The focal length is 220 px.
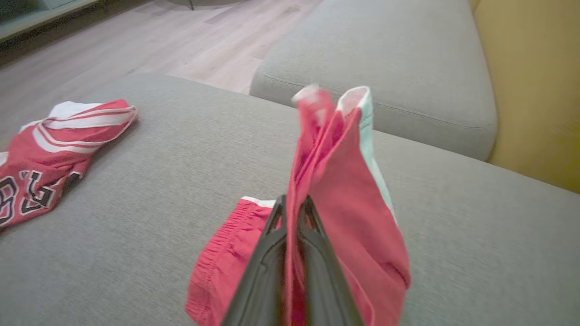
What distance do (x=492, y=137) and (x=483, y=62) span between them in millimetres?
292

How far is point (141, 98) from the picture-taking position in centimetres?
40.2

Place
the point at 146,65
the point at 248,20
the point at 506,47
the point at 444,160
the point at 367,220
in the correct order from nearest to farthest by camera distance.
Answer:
the point at 367,220 < the point at 444,160 < the point at 506,47 < the point at 146,65 < the point at 248,20

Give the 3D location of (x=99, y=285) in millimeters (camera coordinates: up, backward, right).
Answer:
(-118, -209, -183)

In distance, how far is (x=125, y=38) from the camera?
1.432m

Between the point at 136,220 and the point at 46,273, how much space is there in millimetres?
98

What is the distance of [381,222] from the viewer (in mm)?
137

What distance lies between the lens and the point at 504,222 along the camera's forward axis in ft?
0.828

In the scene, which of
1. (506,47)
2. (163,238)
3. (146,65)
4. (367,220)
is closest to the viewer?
(367,220)

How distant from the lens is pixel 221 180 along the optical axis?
281mm

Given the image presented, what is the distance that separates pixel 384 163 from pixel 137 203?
0.311 meters

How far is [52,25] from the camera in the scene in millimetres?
1632

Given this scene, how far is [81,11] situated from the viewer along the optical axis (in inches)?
68.23

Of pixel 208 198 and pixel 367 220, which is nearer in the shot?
pixel 367 220

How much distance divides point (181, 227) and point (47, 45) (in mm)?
2110

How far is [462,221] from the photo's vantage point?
0.823 ft

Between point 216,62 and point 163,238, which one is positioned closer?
point 163,238

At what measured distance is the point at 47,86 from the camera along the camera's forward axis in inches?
43.79

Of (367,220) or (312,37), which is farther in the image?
(312,37)

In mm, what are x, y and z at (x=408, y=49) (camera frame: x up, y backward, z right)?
(289, -571, 302)

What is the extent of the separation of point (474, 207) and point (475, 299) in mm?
107

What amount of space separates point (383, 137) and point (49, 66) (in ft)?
6.108

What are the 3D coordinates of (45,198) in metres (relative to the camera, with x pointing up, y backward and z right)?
(-0.042, -0.251, -0.287)
